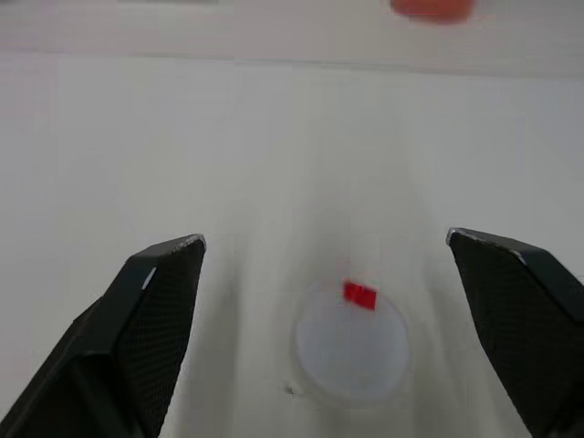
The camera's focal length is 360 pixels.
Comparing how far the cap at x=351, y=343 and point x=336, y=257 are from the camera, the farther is point x=336, y=257.
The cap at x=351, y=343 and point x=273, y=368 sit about 2.6 cm from each other.
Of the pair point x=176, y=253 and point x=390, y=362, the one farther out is point x=390, y=362.
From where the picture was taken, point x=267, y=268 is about 13.7 cm away.
